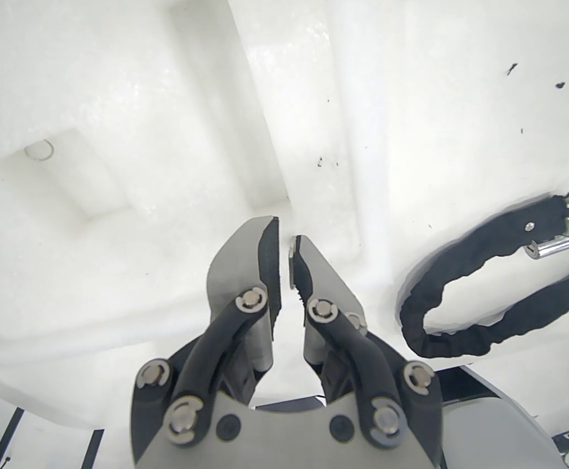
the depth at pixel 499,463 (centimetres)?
36.2 cm
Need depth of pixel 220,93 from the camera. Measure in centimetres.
13.1 cm
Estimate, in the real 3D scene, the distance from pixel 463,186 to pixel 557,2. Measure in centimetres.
10.2 cm
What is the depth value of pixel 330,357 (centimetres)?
8.0 cm
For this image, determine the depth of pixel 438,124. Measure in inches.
5.7 in
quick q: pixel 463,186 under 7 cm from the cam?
no
